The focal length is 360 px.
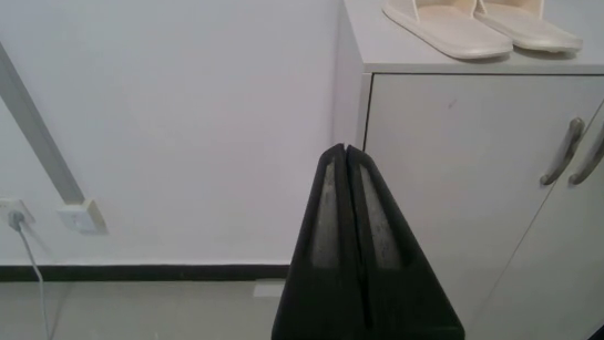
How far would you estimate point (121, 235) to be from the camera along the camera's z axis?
781 millimetres

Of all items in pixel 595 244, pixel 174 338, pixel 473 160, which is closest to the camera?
pixel 473 160

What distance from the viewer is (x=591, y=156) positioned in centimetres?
35.3

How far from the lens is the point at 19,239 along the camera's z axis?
78.9 centimetres

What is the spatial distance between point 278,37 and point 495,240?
15.84 inches

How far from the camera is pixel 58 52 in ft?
1.755

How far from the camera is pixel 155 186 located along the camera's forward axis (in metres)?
0.693

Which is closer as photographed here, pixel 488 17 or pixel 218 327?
pixel 488 17

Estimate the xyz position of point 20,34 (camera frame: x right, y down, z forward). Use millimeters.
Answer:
(-397, -191, 519)

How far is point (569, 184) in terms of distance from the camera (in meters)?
0.379

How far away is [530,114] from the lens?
0.321 metres

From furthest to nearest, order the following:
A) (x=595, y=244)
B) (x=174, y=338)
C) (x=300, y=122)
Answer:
(x=174, y=338), (x=300, y=122), (x=595, y=244)

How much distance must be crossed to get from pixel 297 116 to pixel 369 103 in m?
0.297

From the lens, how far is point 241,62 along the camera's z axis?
545mm

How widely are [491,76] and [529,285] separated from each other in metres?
0.363

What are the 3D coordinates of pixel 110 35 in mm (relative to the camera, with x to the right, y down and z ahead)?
(-272, -191, 520)

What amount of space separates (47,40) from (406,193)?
53.9cm

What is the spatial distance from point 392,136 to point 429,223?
0.451ft

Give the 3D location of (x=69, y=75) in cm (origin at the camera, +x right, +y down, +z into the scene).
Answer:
(-35.3, -14.3, 55.6)

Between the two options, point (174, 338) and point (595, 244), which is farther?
point (174, 338)

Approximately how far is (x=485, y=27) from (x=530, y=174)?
16.1 centimetres

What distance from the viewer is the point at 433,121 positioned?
32.2cm

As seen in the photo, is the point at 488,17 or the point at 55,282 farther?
the point at 55,282
